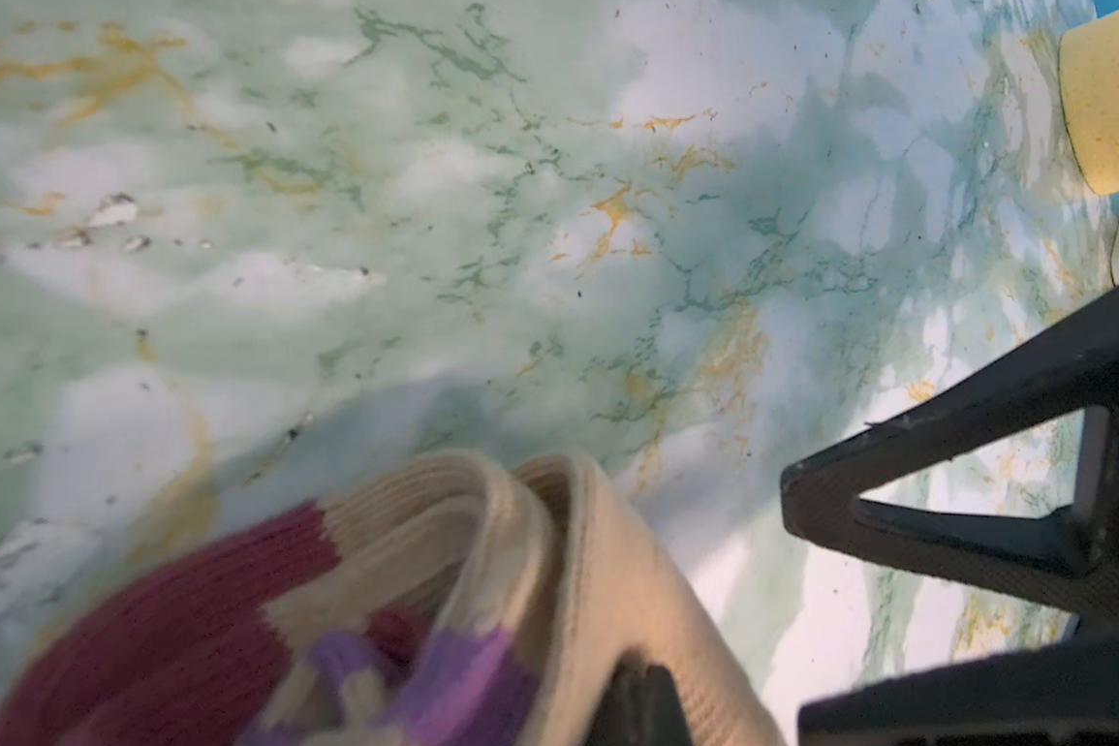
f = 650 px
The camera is 10.7 cm above the table.
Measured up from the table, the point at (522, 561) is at 3.5 cm.
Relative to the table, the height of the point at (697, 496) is 0.0 cm.
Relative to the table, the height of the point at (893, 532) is 3.9 cm.
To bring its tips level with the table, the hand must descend 3.0 cm.
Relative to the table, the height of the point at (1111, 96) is 2.3 cm.
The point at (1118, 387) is 7.7 cm above the table.
